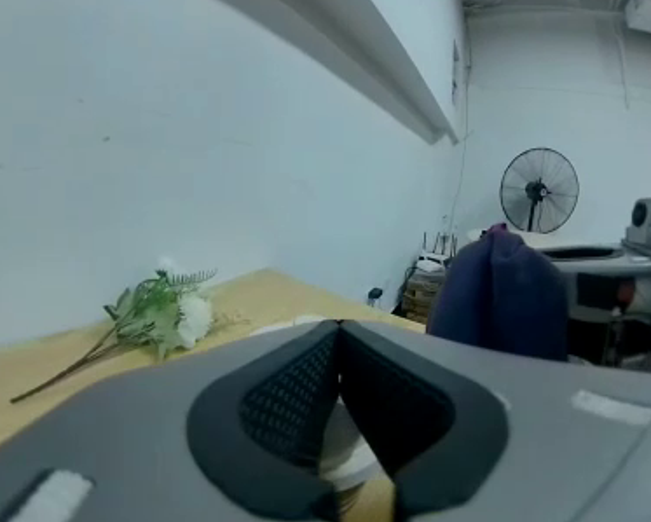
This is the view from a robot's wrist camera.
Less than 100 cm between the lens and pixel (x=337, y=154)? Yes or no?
yes
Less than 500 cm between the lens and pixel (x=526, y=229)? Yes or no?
yes
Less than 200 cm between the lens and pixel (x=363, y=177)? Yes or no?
yes
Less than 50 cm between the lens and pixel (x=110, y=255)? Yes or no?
yes
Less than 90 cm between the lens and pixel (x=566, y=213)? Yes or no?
no
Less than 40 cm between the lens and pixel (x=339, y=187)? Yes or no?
no
